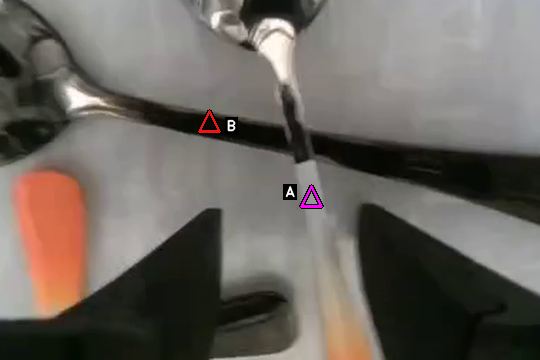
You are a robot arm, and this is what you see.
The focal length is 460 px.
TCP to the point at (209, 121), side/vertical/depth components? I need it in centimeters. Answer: left: 1.7 / up: 2.4 / forward: 0.6
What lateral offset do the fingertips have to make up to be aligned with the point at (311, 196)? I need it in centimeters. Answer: right: 0.6
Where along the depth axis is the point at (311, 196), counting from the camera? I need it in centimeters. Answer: 10.7
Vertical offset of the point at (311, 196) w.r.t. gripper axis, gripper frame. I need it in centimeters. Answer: up: 0.8
